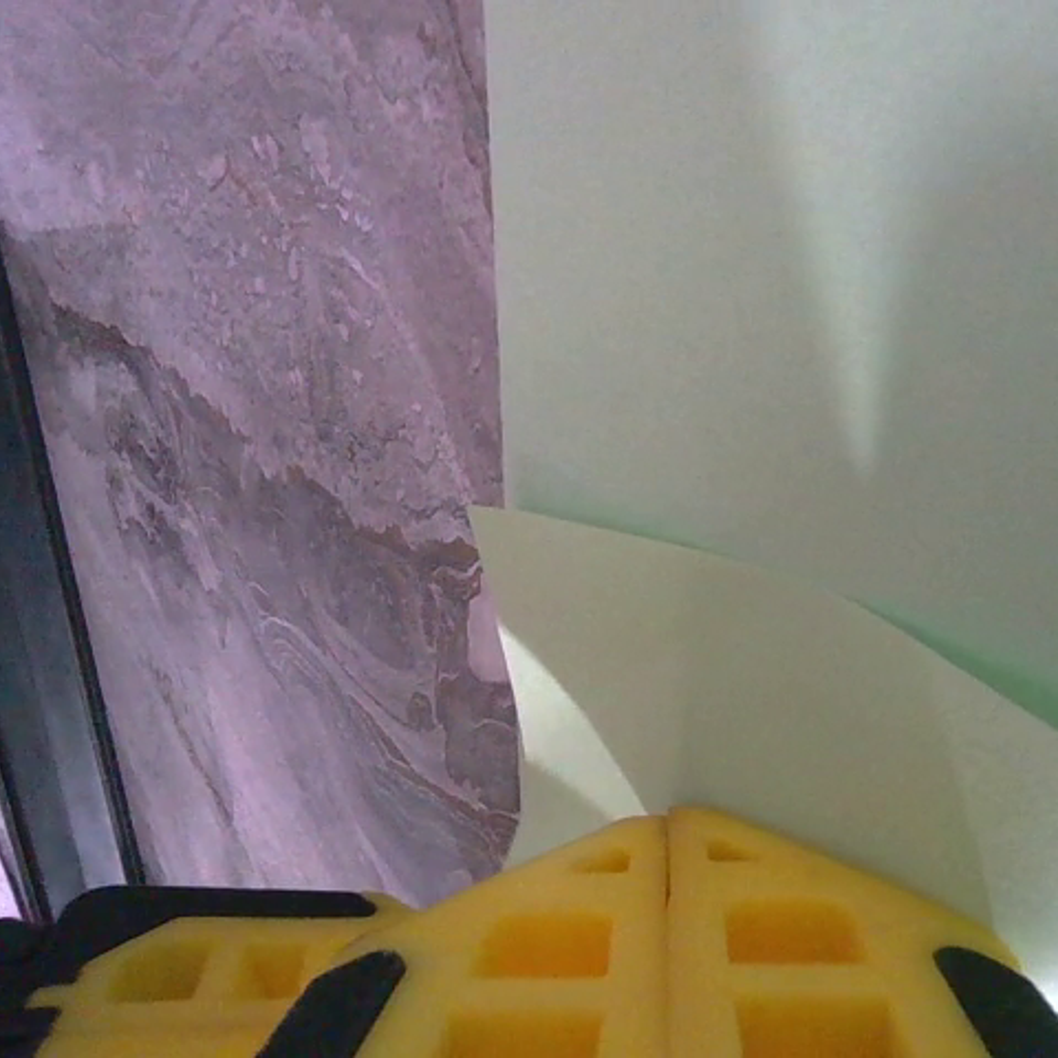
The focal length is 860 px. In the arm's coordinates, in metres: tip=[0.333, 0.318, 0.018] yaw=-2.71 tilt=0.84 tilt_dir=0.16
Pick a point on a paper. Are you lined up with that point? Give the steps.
Paper: pixel (684, 677)
Where the gripper would land if it went straight down: (685, 846)
Error right in the picture ≈ 0.002 m
Error up in the picture ≈ 0.021 m
Picture right, in the arm's axes = (cos(yaw), sin(yaw)) = (cos(-2.71), sin(-2.71)) = (-0.908, -0.418)
Picture up, in the arm's axes = (-sin(yaw), cos(yaw)) = (0.418, -0.908)
Move = error right · picture right + error up · picture up = 0.002 · (-0.908, -0.418) + 0.021 · (0.418, -0.908) = (0.007, -0.020) m
New position = tip + move = (0.333, 0.318) + (0.007, -0.020) = (0.340, 0.298) m
Distance to move = √(0.007² + (-0.020)²) = 0.021 m
Lined up (within 0.02 m)? 0.021 ≥ 0.02, so no
